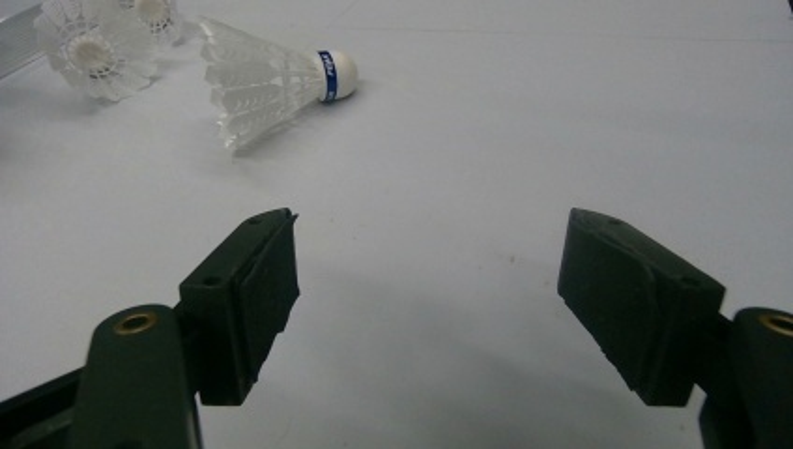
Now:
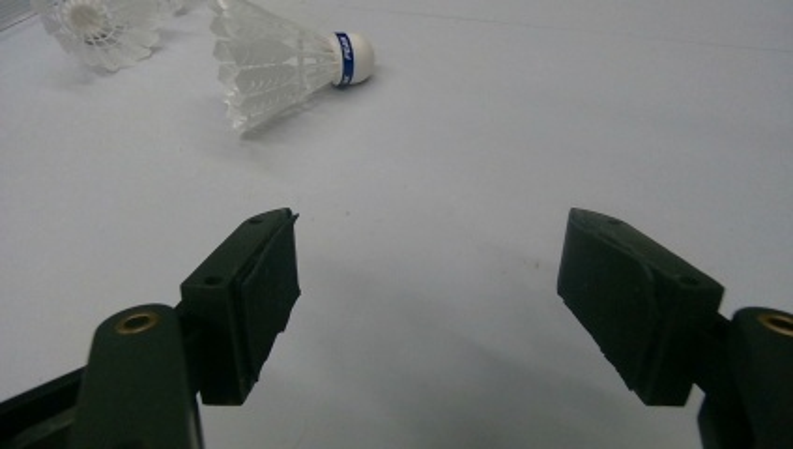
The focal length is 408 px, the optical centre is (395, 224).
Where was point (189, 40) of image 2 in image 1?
[186, 68]
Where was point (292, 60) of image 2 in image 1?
[277, 80]
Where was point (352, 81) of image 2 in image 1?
[337, 96]
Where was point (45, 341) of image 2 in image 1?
[50, 354]
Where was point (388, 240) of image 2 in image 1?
[369, 244]
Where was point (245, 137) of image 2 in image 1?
[237, 155]
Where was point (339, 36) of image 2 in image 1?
[321, 54]
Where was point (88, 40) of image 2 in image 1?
[93, 74]
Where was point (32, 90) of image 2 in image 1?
[42, 124]
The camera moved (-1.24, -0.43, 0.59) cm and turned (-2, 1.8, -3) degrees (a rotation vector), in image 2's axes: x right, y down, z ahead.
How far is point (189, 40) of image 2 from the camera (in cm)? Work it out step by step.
Same point in image 1: (186, 68)
Lens distortion: small
With the camera's turn undone = (186, 68) rotated by (2, -1.8, 3) degrees = (175, 37)
Parallax in x = 175 − 189 = -14 px
Pixels from centre = 175 − 395 = -220 px
Depth = (focal length × move right − pixels from centre × move ahead) ÷ parallax = (408 × (-1.24) − (-220) × 0.59) ÷ (-14) = (-505.92 − (-129.8)) ÷ (-14) = -376.12 ÷ (-14) = 26.9 cm
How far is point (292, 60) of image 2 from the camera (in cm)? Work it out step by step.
Same point in image 1: (277, 80)
Lens distortion: small
With the camera's turn undone = (277, 80) rotated by (2, -1.8, 3) degrees = (270, 56)
Parallax in x = 270 − 292 = -22 px
Pixels from centre = 270 − 395 = -125 px
Depth = (focal length × move right − pixels from centre × move ahead) ÷ parallax = (408 × (-1.24) − (-125) × 0.59) ÷ (-22) = (-505.92 − (-73.75)) ÷ (-22) = -432.17 ÷ (-22) = 19.6 cm
